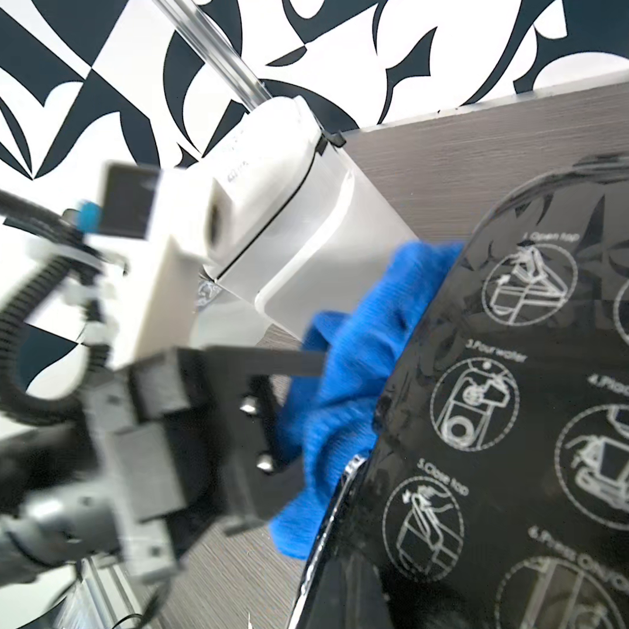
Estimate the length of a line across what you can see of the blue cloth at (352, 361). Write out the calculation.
Real size ~ 12.1 cm
Edges: (274, 540), (403, 246)
Apparent size = sqrt((403 - 274)**2 + (540 - 246)**2) = 321 px
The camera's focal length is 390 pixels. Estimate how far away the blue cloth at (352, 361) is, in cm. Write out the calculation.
Distance from the camera = focal length * real size / apparent size = 390 * 12.1 / 321 = 14.7 cm
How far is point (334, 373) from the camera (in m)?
0.152
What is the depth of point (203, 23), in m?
0.586
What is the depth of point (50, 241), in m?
0.157
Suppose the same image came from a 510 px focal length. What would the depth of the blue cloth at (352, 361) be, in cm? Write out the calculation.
Distance from the camera = focal length * real size / apparent size = 510 * 12.1 / 321 = 19.2 cm
